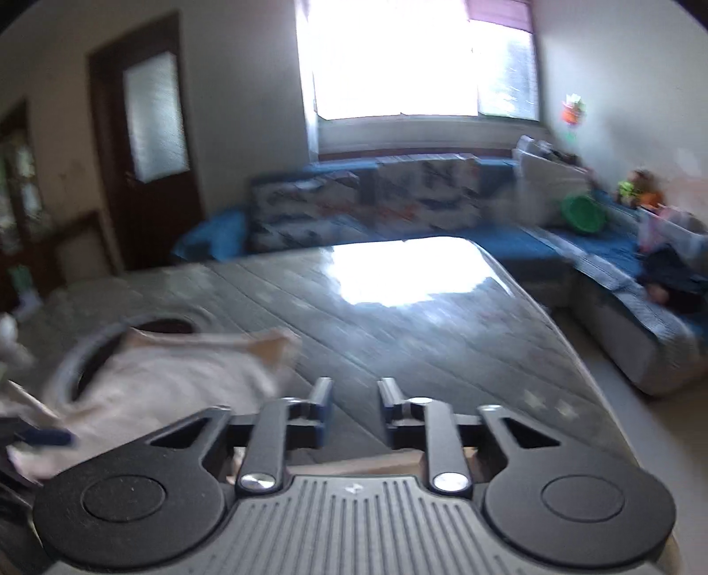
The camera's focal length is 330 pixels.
(1) What's the length of the vector from the surface at (145, 390) to the surface at (375, 98), in centimetres? Number only.
Solution: 269.5
(2) Depth estimate for the surface at (130, 427), please. [centimetres] Number only.
Solution: 27.1
(3) Report the depth value at the surface at (298, 206). [centimetres] Number only.
Solution: 173.7
(4) Next, the distance between the surface at (245, 261) and the surface at (543, 137). [centimetres] Number only.
Solution: 289.1
(5) Is the surface at (145, 390) nearer than 70cm to the camera or not? Yes or no?
Solution: Yes.
(6) Which would the camera see as farther away: the surface at (97, 315) or the surface at (543, 137)?
Solution: surface at (543, 137)
